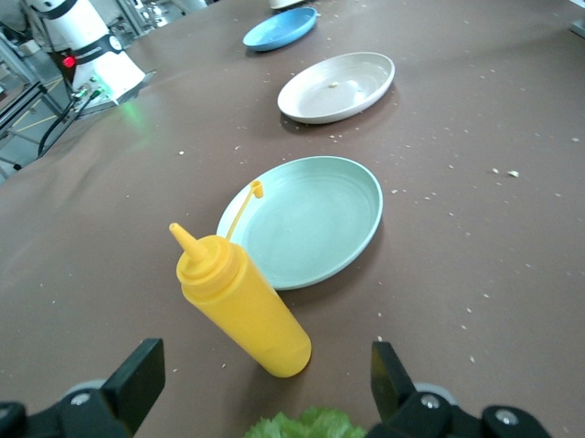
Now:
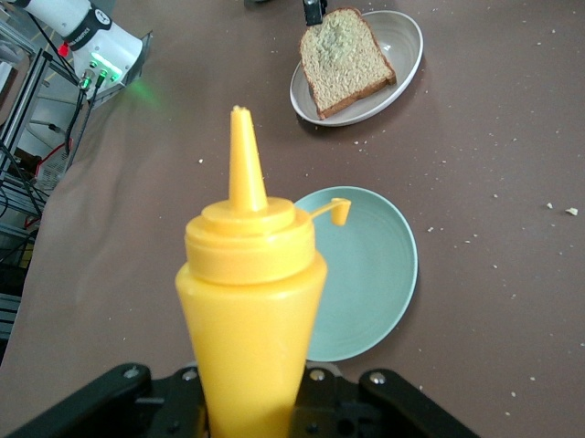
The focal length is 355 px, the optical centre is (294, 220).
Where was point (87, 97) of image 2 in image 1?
[76, 107]
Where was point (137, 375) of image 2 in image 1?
on the gripper
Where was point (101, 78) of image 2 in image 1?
[96, 92]
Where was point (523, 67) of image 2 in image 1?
[471, 90]
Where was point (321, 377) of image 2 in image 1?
on the gripper
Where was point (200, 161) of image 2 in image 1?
[181, 153]
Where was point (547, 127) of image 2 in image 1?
[491, 123]
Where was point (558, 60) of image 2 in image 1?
[497, 86]
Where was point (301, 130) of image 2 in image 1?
[283, 129]
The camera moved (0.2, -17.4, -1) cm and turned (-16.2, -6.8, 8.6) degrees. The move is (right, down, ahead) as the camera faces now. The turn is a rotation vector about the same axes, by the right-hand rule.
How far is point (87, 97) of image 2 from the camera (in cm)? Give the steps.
Same point in image 1: (76, 107)
Lens distortion: small
Without the rotation = (76, 107) rotated by (16.2, 6.8, -8.6) degrees = (85, 31)
Disparity in y = 31 − 97 = -66 px
Pixels from centre = 31 − 220 = -189 px
Depth = (focal length × move down − pixels from centre × move ahead) / disparity = (355 × (-17.4) − (-189) × (-1)) / (-66) = (-6177 − 189) / (-66) = -6366 / (-66) = 96.5 cm
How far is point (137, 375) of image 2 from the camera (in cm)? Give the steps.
Same point in image 1: it moves with the camera, so can't triangulate
Depth ≈ 10.1 cm
